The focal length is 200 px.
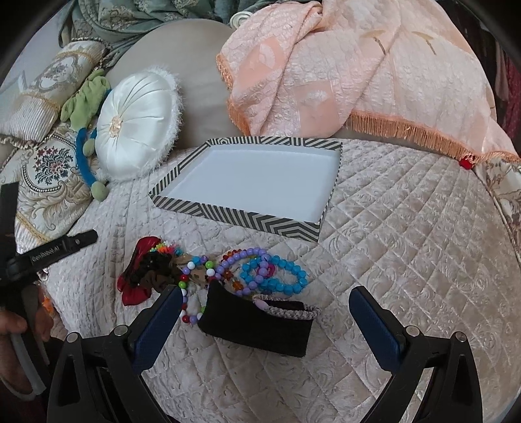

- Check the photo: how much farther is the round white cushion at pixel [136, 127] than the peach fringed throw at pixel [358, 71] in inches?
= 5.2
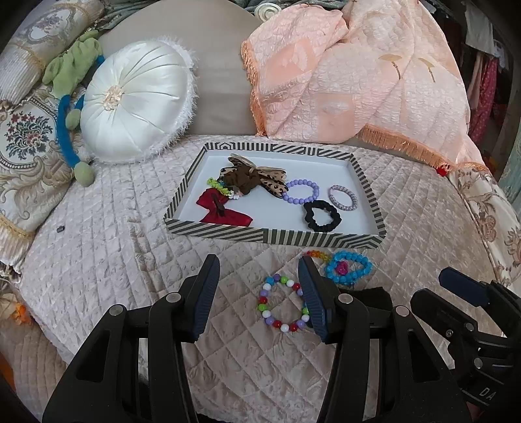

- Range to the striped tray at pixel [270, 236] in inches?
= 10.5
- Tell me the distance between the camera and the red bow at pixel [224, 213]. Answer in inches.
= 12.0
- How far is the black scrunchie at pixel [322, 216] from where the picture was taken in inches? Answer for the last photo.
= 12.6
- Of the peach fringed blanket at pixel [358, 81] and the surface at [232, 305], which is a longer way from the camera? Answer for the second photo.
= peach fringed blanket at pixel [358, 81]
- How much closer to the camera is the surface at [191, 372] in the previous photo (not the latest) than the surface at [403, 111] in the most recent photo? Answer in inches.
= 9.0
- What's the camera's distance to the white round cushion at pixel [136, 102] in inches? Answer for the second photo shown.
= 14.5
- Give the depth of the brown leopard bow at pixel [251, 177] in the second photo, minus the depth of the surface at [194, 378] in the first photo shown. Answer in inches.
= 7.6
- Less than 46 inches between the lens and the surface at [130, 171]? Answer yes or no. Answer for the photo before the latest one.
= yes
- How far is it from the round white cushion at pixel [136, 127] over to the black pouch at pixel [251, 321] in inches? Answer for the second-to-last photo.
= 22.4
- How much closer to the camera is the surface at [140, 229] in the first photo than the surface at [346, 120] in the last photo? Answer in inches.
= 4.0
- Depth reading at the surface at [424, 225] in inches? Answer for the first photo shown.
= 9.0
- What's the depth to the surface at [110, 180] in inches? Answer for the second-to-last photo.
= 21.3
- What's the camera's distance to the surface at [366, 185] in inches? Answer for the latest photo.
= 13.2
